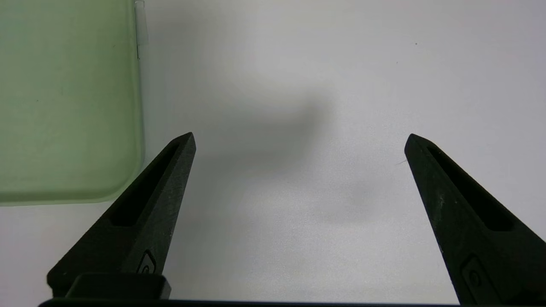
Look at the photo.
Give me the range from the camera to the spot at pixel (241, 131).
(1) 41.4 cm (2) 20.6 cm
2
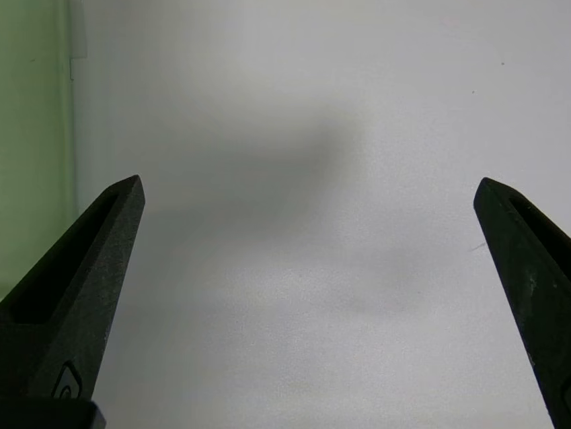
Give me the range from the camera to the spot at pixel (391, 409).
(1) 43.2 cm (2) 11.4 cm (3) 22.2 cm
3
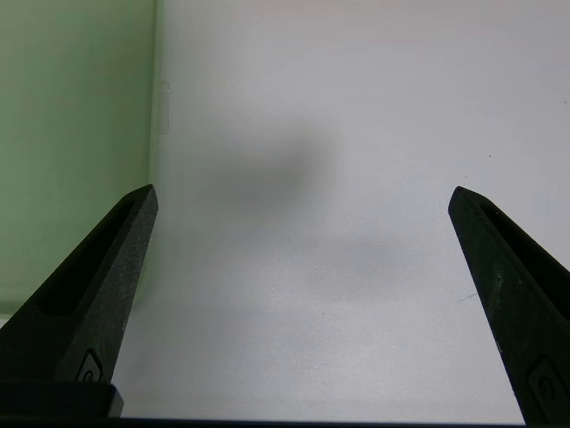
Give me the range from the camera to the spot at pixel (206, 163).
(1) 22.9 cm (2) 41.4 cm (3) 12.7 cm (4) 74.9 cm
1
